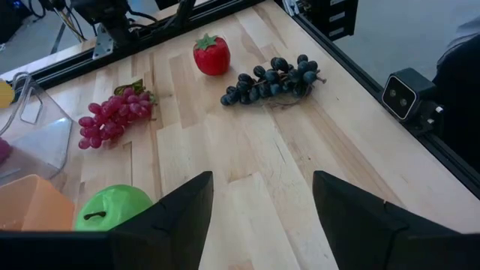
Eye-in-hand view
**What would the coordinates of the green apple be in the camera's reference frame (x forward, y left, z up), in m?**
(0.252, 0.129, -0.068)

